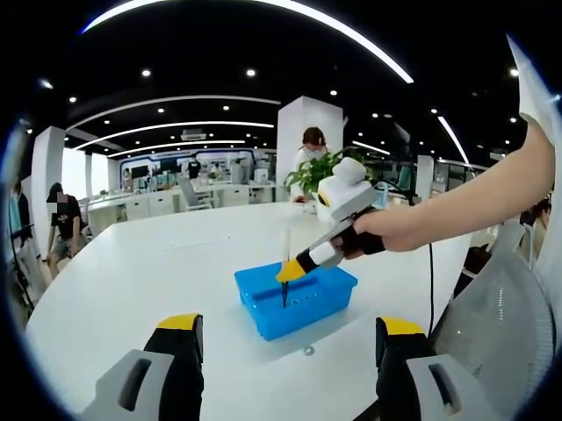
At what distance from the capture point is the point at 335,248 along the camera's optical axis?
0.232 metres

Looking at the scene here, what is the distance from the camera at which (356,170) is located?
229 mm

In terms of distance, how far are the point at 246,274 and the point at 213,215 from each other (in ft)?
2.352

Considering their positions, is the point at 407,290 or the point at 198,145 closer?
the point at 407,290

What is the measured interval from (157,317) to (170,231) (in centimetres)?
52.0

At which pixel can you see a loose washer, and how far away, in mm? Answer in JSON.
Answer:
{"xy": [308, 350], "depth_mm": 206}

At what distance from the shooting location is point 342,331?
0.238 metres

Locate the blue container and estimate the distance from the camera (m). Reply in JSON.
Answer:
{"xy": [263, 315], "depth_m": 0.203}

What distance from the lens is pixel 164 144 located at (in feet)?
12.707

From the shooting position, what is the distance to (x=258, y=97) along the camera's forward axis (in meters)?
2.964

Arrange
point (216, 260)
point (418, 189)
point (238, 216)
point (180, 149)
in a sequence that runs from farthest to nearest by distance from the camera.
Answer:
1. point (418, 189)
2. point (180, 149)
3. point (238, 216)
4. point (216, 260)

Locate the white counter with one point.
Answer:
[132, 281]

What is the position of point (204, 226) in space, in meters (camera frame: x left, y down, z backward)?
(0.368, -0.010, -0.723)

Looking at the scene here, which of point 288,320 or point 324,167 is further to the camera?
point 324,167

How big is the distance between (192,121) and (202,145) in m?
0.837

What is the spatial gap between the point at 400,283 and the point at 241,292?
12.99 inches

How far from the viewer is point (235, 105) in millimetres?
3304

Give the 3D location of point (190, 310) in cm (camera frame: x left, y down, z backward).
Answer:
(17.0, 13.9, -25.9)

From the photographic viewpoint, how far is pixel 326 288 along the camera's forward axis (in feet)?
1.118

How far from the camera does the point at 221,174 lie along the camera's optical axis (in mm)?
4594
